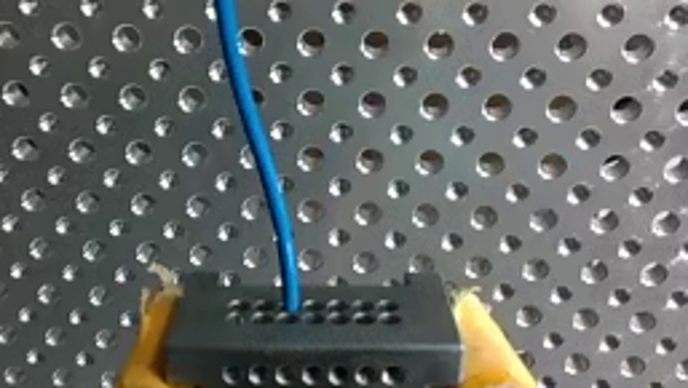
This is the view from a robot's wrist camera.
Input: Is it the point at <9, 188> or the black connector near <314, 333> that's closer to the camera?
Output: The black connector near <314, 333>
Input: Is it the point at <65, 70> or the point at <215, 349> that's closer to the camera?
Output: The point at <215, 349>
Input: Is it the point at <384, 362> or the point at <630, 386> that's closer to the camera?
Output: The point at <384, 362>
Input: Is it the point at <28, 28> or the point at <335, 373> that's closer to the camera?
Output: The point at <335, 373>
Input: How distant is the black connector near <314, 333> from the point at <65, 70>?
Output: ~18.5 centimeters
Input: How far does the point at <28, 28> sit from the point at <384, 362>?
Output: ~19.8 centimeters
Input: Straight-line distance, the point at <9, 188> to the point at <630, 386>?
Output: ~24.2 centimeters
